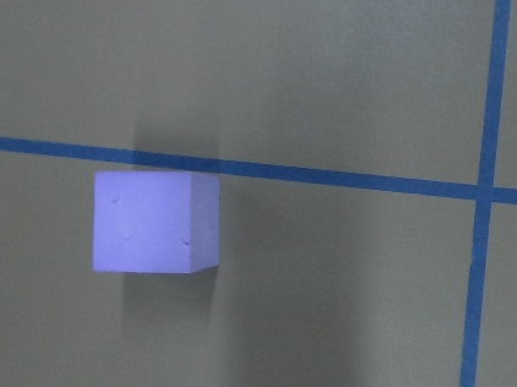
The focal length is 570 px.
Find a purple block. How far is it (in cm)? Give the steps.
Position in the image: (156, 217)
Endpoints: (94, 222), (217, 222)
Size in pixels = 217 - 94 = 123 px
Actual size ≈ 8.0 cm
Distance from the camera = focal length · actual size / size in pixels = 570 · 8.0 / 123 = 37.1 cm
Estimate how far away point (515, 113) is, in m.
0.388
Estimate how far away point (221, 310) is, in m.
0.405
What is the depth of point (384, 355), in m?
0.389
